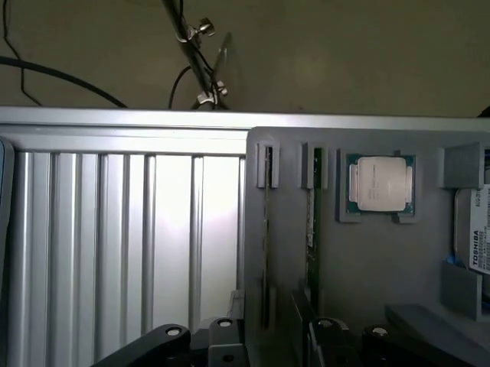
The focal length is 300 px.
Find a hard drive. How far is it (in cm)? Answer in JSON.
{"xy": [475, 237], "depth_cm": 21.5}
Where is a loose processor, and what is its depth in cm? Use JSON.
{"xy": [380, 183], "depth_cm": 23.1}
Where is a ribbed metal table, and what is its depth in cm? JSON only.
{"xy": [122, 244], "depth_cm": 25.3}
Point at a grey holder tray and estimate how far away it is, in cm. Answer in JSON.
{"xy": [368, 267], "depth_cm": 24.5}
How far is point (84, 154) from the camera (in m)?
0.25
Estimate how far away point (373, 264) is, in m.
0.24
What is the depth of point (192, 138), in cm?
25.3
